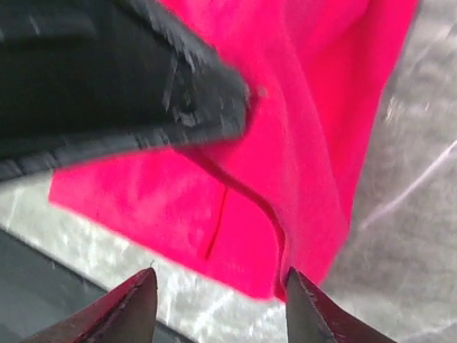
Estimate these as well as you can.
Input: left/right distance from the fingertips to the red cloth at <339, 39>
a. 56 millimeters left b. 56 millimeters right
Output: b
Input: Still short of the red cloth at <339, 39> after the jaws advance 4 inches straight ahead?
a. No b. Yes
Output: b
